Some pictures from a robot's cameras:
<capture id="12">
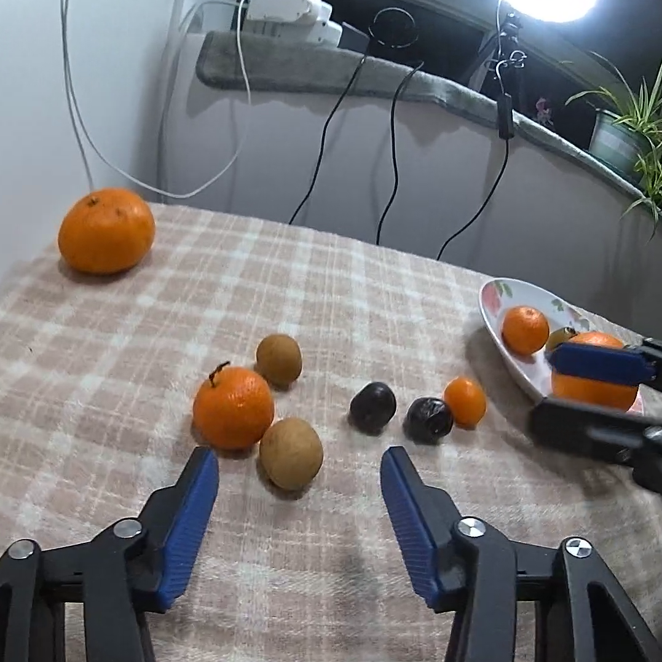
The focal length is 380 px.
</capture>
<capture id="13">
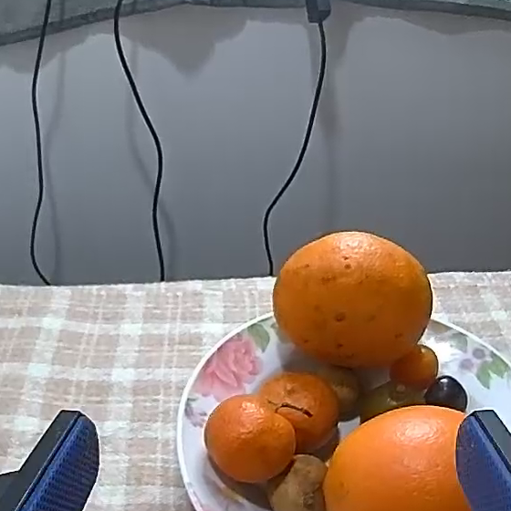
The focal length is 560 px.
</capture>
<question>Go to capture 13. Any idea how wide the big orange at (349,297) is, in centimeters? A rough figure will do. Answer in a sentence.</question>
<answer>It measures about 7 centimeters.</answer>
